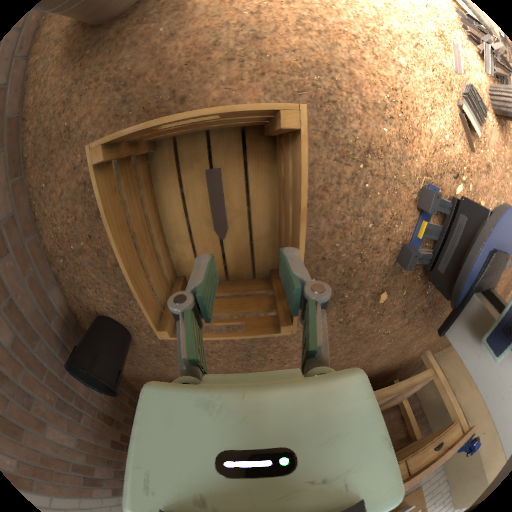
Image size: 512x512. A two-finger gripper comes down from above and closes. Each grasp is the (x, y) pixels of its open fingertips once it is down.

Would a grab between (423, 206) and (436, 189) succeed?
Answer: No

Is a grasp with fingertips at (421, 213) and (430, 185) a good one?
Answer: Yes

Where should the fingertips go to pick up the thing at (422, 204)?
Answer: [[424, 212], [431, 186]]

